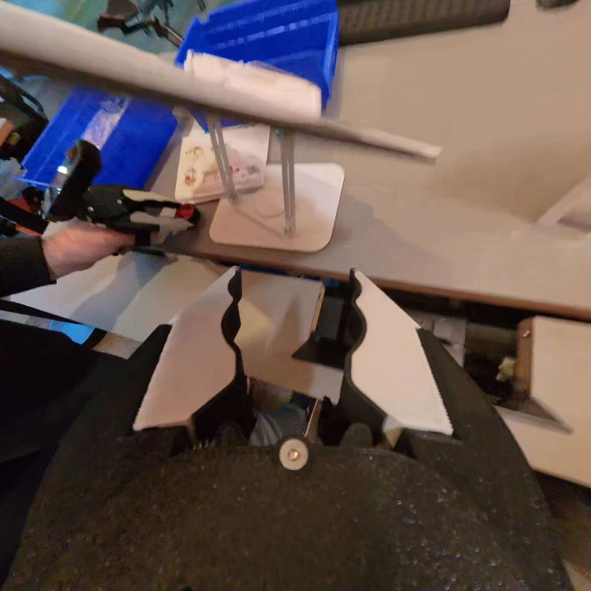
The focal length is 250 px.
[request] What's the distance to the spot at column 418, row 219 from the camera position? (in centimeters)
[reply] around 36.3 centimeters
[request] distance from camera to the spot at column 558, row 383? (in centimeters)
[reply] around 26.5 centimeters
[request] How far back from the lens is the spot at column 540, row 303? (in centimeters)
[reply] around 29.4 centimeters
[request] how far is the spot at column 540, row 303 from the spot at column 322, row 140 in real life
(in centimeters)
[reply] around 41.3 centimeters
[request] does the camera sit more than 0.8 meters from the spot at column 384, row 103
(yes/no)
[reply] no
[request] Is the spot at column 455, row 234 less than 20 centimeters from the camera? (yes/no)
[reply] no
